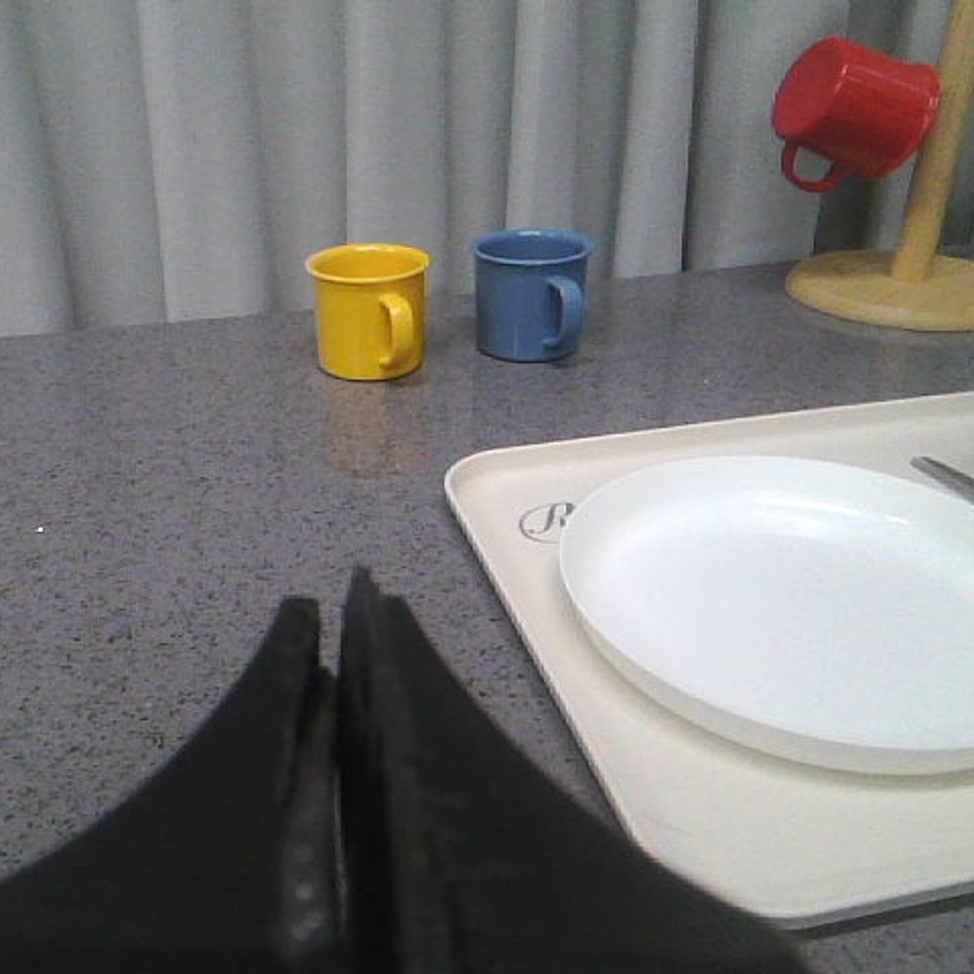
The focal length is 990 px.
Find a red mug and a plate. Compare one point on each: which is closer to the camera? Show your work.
Red mug: at (855, 106), depth ≈ 61.6 cm
Plate: at (800, 607), depth ≈ 38.4 cm
Comparison: 38.4 < 61.6
Answer: plate
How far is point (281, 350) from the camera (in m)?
0.669
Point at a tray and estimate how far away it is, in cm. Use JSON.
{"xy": [800, 843], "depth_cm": 28.9}
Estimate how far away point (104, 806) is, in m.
0.313
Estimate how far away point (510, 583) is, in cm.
41.0
